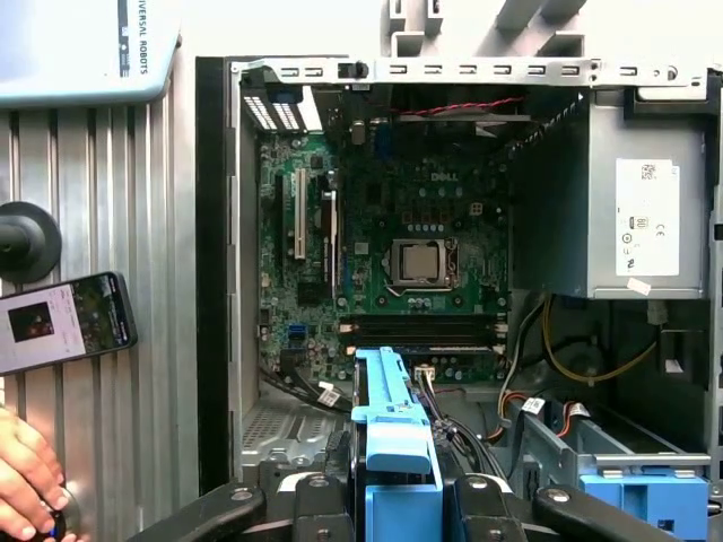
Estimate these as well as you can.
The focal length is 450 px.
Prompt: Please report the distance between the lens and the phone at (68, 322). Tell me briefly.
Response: The camera depth at the phone at (68, 322) is 444 millimetres.

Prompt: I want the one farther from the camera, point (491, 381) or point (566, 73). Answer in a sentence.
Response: Of the two, point (491, 381) and point (566, 73), the farther is point (491, 381).

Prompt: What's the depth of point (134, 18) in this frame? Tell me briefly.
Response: Looking through the camera, point (134, 18) is about 410 millimetres away.

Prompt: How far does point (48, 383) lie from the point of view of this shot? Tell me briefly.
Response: Point (48, 383) has a depth from the camera of 457 millimetres.

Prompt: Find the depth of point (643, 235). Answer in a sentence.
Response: The distance from the camera to point (643, 235) comes out to 297 millimetres.

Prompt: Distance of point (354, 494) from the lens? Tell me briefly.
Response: The range from the camera to point (354, 494) is 127 millimetres.

